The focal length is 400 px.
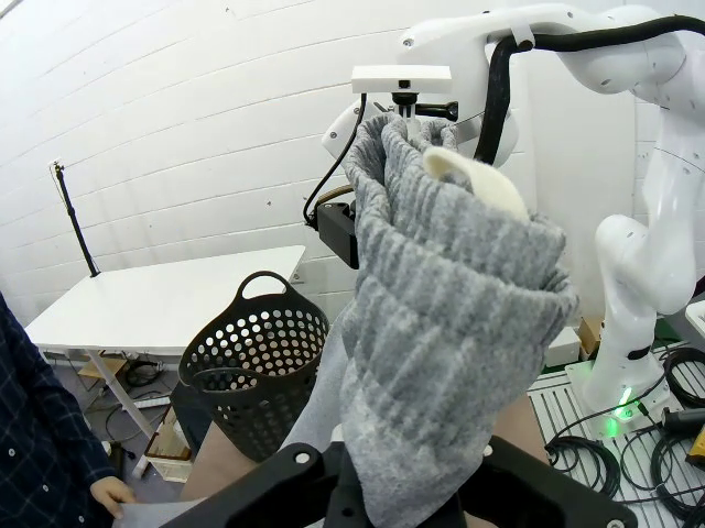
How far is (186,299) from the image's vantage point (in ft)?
3.885

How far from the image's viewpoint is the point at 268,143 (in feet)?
5.243

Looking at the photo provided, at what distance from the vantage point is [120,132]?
5.287ft

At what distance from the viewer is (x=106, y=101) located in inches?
60.93

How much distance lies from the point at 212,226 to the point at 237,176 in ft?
0.894

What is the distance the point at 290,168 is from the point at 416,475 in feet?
5.395

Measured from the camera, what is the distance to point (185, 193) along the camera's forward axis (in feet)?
5.610

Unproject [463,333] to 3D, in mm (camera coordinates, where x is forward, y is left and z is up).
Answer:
(76, -22, -13)

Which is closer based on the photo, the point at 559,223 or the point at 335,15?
the point at 335,15

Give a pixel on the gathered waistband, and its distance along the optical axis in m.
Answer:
[441, 318], 0.078 m

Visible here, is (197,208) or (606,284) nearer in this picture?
(606,284)

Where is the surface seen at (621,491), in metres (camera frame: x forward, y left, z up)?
(0.522, -0.495, -0.405)

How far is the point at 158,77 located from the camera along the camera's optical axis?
4.921 feet

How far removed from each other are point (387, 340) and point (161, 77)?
186.7 centimetres

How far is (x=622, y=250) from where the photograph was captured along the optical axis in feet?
1.856

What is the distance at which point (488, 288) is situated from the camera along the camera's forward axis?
0.073m

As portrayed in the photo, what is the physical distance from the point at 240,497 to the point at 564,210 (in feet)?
5.918
